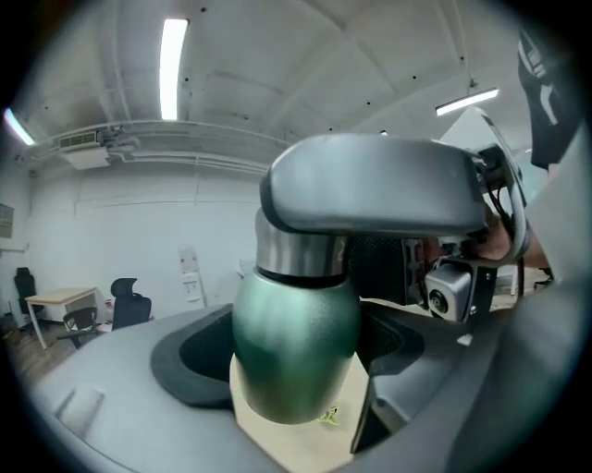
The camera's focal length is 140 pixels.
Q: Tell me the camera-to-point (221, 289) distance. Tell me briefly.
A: Close to 2.28 m.
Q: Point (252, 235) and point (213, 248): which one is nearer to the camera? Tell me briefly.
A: The closer one is point (213, 248).
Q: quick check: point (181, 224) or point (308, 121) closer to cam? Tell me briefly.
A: Point (181, 224), I think.
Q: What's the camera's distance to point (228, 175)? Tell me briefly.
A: Close to 2.60 m.
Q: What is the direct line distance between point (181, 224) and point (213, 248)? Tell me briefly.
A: Somewhere around 0.68 m.
